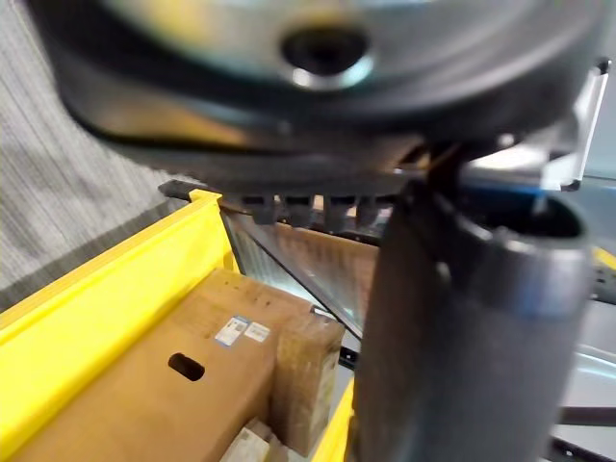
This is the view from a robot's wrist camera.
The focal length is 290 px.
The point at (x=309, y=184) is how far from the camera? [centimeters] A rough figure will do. That's 7 centimeters.
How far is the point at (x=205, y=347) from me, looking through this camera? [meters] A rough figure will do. Depth: 0.53 meters.
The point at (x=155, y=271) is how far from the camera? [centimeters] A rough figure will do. I'd say 58 centimeters.
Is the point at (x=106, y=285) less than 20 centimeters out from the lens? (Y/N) N
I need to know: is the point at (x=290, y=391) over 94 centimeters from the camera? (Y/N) N
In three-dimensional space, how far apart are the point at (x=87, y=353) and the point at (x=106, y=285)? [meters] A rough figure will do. Looks like 0.13 meters.
